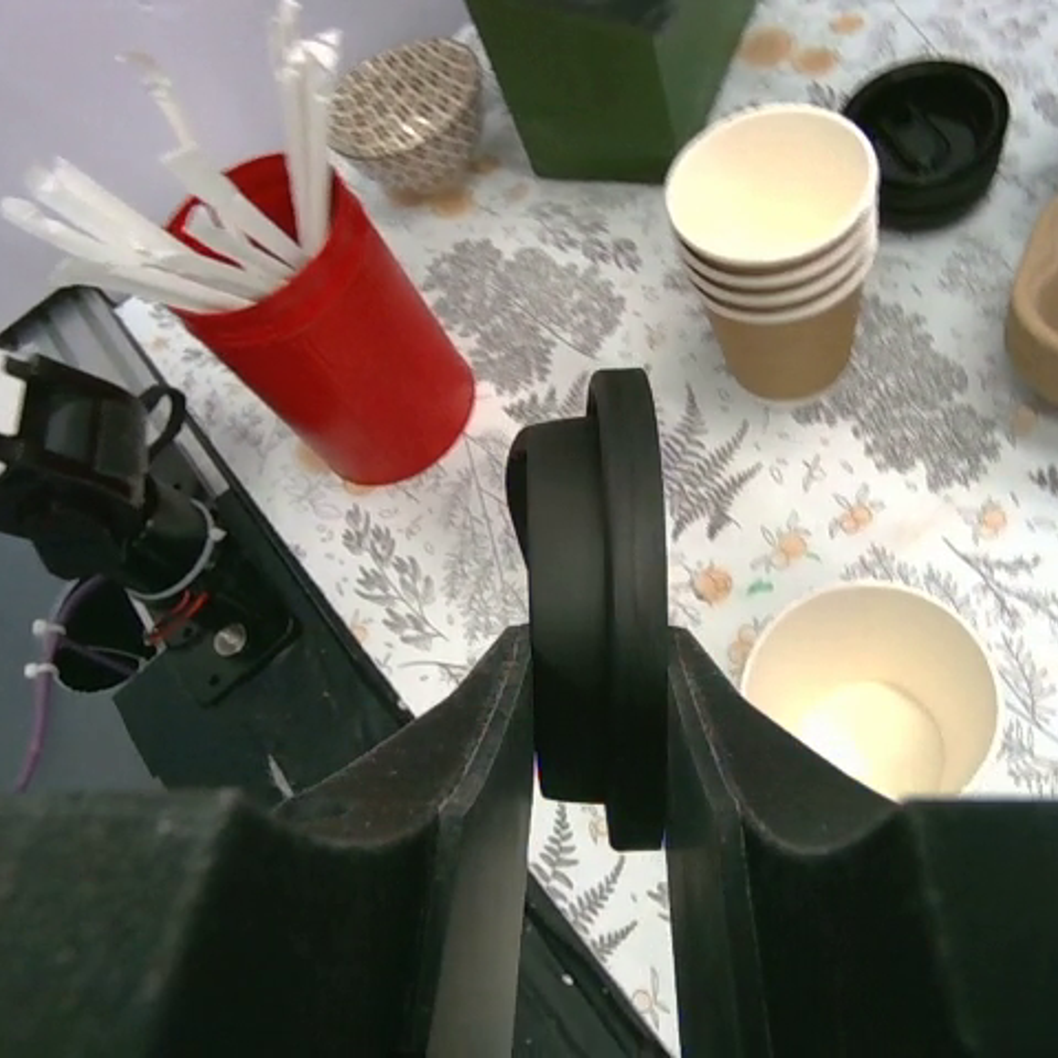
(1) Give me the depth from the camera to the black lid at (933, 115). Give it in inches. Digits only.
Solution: 19.0
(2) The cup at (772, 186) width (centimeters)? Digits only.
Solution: 8.7
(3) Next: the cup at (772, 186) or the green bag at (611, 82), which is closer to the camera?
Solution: cup
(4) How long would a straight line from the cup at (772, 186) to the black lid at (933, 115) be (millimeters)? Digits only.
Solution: 173
